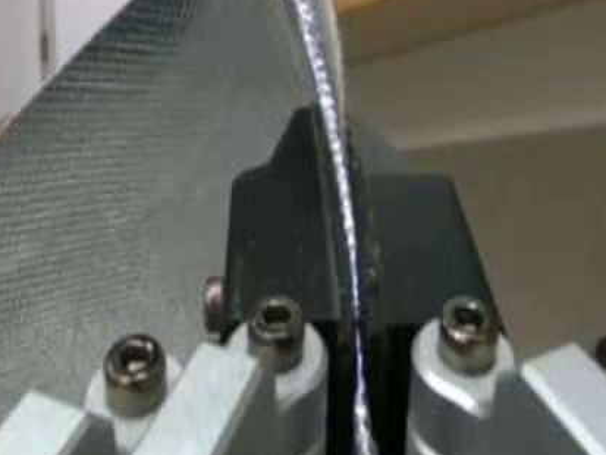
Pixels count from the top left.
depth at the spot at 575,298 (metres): 0.998
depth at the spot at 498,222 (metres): 1.088
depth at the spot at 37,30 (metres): 1.388
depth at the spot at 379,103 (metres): 0.448
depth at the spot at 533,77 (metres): 0.364
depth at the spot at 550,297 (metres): 1.029
